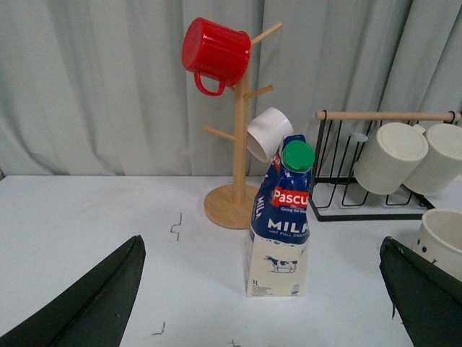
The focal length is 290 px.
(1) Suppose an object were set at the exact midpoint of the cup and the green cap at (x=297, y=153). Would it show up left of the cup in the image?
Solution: No.
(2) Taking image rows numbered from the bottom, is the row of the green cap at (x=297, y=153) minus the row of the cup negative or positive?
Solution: Negative.
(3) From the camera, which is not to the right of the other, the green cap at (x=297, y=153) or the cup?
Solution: The cup.
